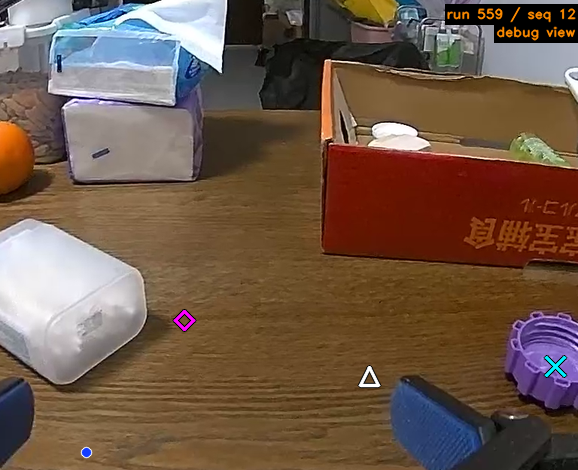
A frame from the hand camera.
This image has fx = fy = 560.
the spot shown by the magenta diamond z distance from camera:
28 centimetres
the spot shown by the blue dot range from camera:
20 centimetres
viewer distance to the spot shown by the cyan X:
25 centimetres
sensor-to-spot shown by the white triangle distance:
25 centimetres
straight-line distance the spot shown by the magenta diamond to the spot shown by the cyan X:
19 centimetres
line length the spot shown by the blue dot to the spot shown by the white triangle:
13 centimetres
